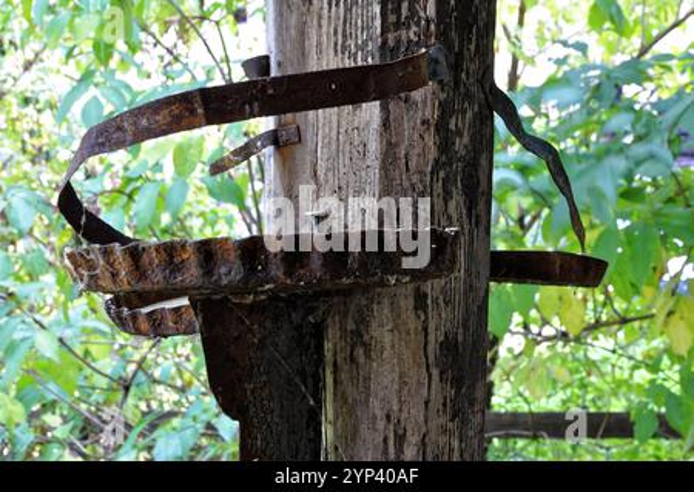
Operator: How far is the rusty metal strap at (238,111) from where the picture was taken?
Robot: I'd say 91.8 cm.
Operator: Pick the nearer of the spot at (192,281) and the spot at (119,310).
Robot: I'd say the spot at (192,281).
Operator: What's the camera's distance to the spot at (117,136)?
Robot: Looks like 95.0 cm.
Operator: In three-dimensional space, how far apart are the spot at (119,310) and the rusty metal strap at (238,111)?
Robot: About 20.9 cm, straight-line.
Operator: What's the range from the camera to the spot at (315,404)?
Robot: The spot at (315,404) sits about 100.3 cm away.
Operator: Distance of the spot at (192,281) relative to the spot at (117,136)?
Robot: Best guess: 14.0 cm.
